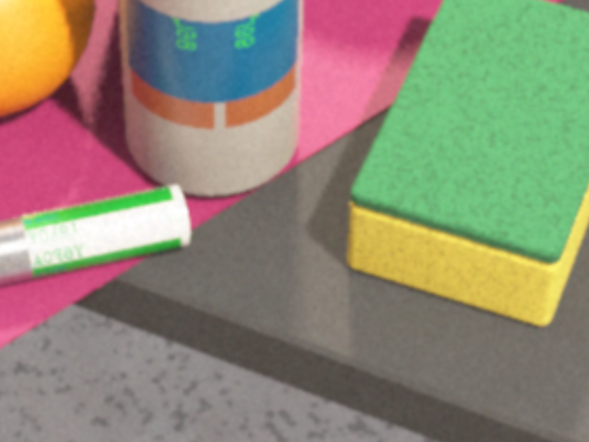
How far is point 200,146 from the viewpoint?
29.48 inches

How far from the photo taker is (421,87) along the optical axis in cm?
75.7

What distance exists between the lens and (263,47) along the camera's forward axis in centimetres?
71.9

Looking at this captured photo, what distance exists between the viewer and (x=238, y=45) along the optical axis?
0.712 meters

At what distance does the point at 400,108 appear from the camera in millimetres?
750

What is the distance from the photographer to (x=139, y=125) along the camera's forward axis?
2.487 ft

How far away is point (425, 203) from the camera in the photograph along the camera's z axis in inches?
28.48
